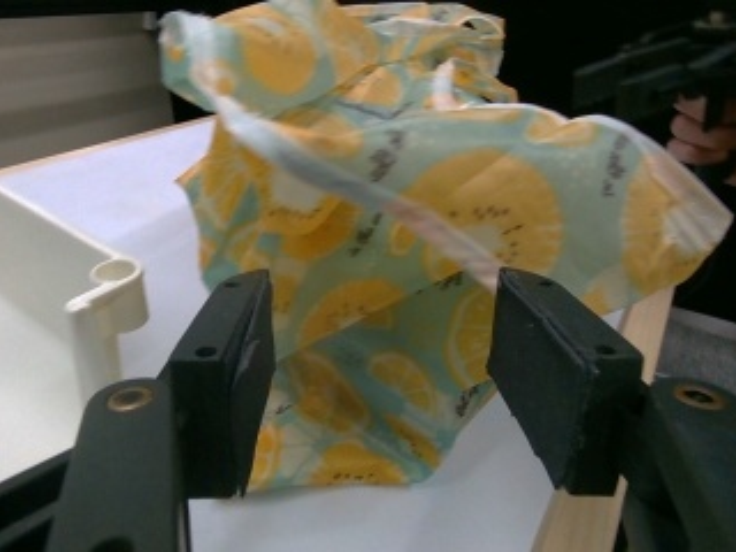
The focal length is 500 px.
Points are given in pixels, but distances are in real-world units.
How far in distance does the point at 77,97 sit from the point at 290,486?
180.3 centimetres

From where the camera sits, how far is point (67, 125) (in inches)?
63.02

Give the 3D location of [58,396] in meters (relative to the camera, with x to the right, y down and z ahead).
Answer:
(-0.155, 0.060, 0.239)

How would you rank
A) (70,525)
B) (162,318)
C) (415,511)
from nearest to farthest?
(70,525) < (415,511) < (162,318)

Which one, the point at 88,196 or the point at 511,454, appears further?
the point at 88,196

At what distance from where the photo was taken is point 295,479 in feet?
0.712

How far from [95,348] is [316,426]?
0.340 feet

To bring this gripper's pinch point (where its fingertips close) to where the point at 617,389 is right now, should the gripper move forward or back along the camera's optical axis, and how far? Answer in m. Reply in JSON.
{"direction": "back", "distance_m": 0.041}

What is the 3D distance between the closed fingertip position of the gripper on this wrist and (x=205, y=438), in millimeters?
52

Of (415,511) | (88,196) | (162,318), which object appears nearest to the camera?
(415,511)

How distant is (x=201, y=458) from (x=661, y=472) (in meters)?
0.062

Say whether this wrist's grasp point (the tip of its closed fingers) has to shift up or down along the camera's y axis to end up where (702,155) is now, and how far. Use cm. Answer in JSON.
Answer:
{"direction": "up", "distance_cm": 9.4}

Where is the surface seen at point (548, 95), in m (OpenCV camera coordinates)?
(0.465, -0.468, 1.320)

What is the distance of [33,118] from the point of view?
148.4 centimetres

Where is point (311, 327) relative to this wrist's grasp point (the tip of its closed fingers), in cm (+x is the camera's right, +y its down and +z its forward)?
(-2.4, 1.2, 7.4)

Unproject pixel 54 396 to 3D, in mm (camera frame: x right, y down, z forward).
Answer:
(-157, 60, 239)

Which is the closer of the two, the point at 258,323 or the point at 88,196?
the point at 258,323

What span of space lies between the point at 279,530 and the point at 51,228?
0.174 meters

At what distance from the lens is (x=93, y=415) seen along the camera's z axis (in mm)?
61

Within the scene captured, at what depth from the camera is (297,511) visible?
211 millimetres

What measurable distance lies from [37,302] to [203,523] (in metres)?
0.161

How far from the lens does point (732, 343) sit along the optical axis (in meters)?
1.495

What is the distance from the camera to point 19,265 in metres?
0.265

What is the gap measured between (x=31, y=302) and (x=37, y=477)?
0.861 ft

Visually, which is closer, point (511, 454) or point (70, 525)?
point (70, 525)

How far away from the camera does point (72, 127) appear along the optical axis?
162.0 centimetres

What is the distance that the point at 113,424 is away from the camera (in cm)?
5.9
